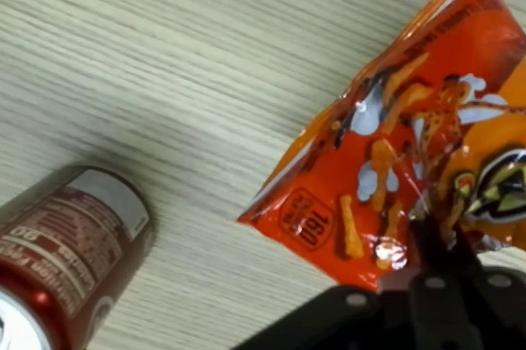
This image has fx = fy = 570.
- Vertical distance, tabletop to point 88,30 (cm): 0.0
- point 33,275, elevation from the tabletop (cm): 9.3
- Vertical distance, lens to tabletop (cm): 24.4
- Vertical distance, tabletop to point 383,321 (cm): 14.0
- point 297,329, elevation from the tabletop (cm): 15.0
